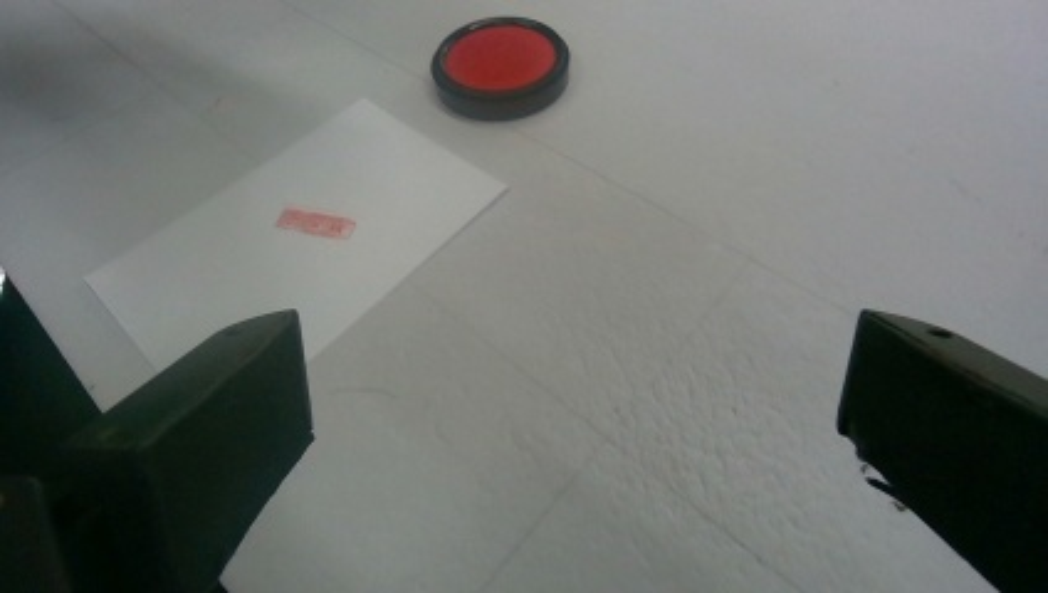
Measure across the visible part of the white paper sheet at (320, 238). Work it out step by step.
Actual size ≈ 14.6 cm
Opposite edges: (144, 351), (450, 155)
Size in pixels = √((450 − 144)² + (351 − 155)²) = 363 px
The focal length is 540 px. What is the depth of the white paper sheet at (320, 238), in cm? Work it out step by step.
Depth = focal length × actual size ÷ size in pixels = 540 × 14.6 ÷ 363 = 21.7 cm
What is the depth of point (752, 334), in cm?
18.9
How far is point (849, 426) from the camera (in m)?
0.090
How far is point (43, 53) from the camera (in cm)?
31.5
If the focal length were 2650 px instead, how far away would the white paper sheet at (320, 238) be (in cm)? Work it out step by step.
Depth = focal length × actual size ÷ size in pixels = 2650 × 14.6 ÷ 363 = 106.6 cm
